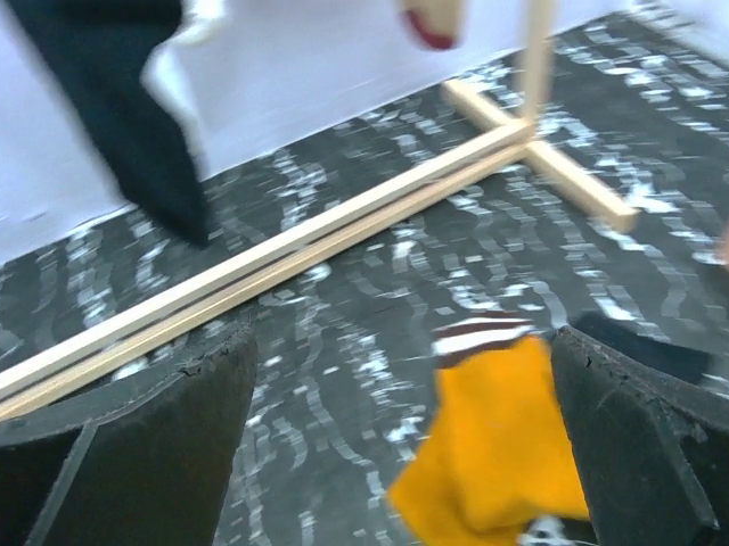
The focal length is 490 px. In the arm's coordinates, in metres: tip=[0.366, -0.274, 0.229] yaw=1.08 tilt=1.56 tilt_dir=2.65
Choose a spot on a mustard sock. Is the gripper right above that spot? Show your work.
Mustard sock: pixel (500, 449)
Going straight down, the gripper lands at: (436, 507)
Error right in the picture ≈ 0.039 m
Error up in the picture ≈ 0.022 m
Picture right, in the arm's axes = (cos(yaw), sin(yaw)) = (cos(1.08), sin(1.08)) = (0.471, 0.882)
Picture up, in the arm's axes = (-sin(yaw), cos(yaw)) = (-0.882, 0.471)
Move = error right · picture right + error up · picture up = 0.039 · (0.471, 0.882) + 0.022 · (-0.882, 0.471) = (-0.001, 0.045) m
Target = tip + move = (0.366, -0.274) + (-0.001, 0.045) = (0.365, -0.229) m
Distance to move = √((-0.001)² + 0.045²) = 0.045 m
Lined up (within 0.02 m)? 0.045 ≥ 0.02, so no
